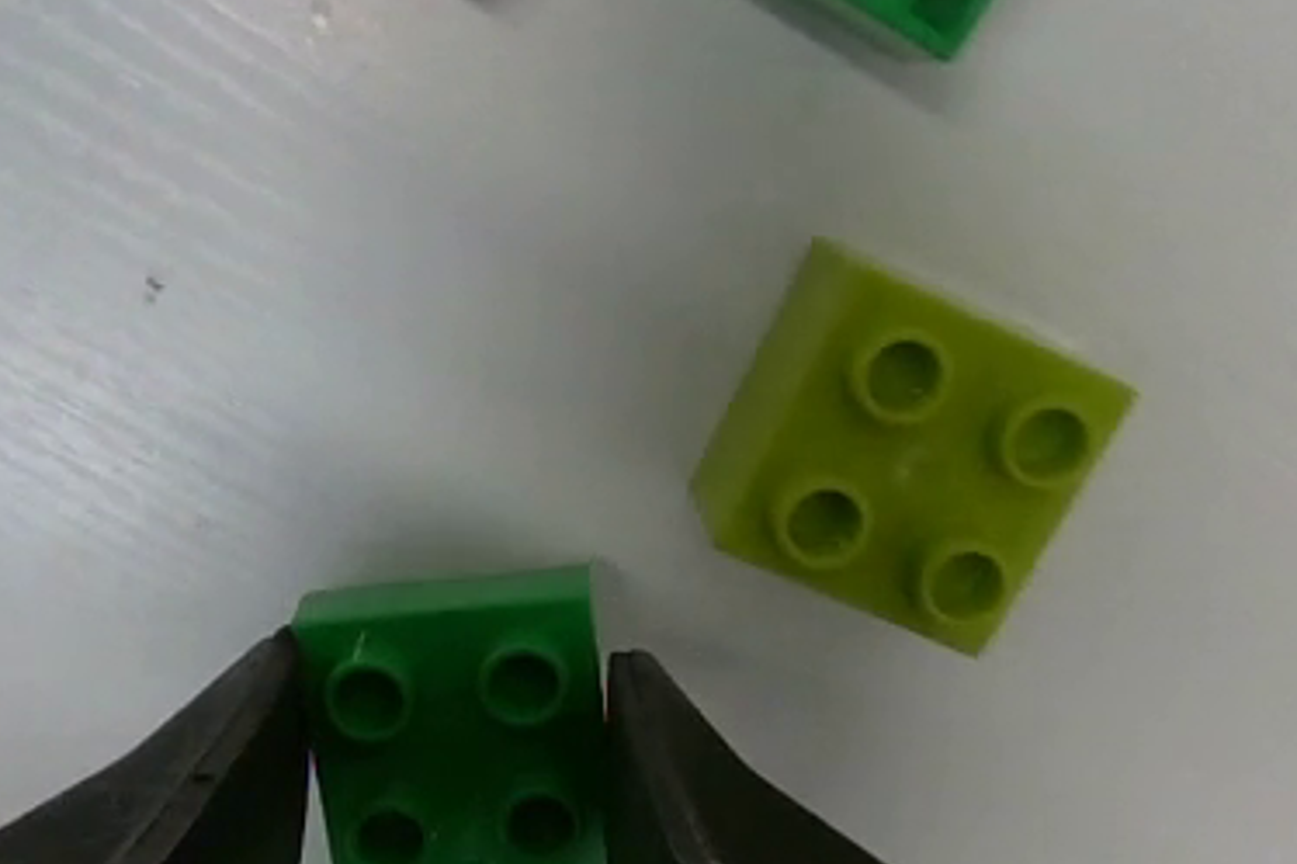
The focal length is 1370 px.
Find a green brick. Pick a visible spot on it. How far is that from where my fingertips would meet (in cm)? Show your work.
Where the fingertips would meet: at (455, 679), depth ≈ 14.9 cm
Green brick: at (899, 459), depth ≈ 13.3 cm
Ahead = object depth - fingertip depth = 13.3 - 14.9 = -1.6 cm
Right of the fingertips ≈ 4.4 cm
Down from the fingertips ≈ -2.3 cm
Distance = sqrt(ahead^2 + right^2 + down^2) = sqrt((-1.6)^2 + 4.4^2 + (-2.3)^2) = 5.2 cm
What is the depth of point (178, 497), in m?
0.155
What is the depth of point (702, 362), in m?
0.150
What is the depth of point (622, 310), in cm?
14.8
